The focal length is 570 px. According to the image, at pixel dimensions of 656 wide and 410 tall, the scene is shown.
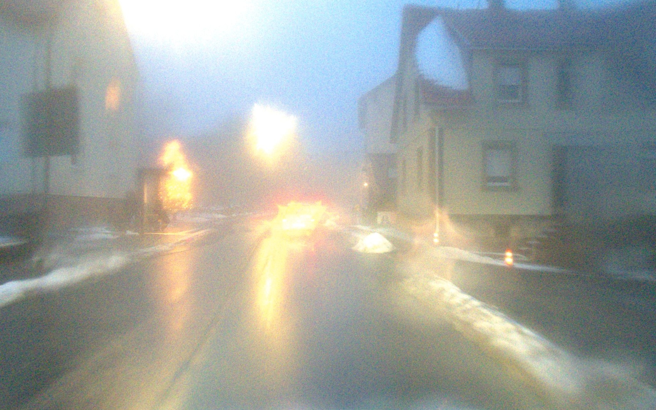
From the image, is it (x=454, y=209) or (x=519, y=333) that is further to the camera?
(x=454, y=209)

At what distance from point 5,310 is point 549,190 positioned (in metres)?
16.8

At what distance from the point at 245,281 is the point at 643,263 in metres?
12.1

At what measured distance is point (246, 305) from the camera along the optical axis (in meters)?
8.47

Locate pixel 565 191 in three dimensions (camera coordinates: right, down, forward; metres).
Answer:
(7.97, -0.44, 19.00)

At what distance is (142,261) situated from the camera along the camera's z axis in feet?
47.3

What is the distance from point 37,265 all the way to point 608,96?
18.2m

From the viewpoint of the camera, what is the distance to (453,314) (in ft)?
24.7

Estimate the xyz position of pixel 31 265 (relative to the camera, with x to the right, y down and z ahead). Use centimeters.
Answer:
(-673, 131, 1306)

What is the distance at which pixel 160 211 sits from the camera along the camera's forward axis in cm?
2454

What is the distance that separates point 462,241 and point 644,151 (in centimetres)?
703

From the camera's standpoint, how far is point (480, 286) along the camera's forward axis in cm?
1013

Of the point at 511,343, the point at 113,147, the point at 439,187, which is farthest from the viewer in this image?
the point at 113,147

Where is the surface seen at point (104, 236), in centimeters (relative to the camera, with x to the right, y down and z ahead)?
(-791, 105, 2028)

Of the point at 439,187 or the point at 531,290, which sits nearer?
the point at 531,290

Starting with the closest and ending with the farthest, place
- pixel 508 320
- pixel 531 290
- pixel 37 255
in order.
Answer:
pixel 508 320
pixel 531 290
pixel 37 255

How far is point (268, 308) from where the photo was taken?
8094mm

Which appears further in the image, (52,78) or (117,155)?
(117,155)

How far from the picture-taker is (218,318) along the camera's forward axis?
7591mm

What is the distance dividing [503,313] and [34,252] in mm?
11401

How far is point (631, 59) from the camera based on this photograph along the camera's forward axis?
19516mm

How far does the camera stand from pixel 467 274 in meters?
11.8

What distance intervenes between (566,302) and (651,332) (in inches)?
78.3
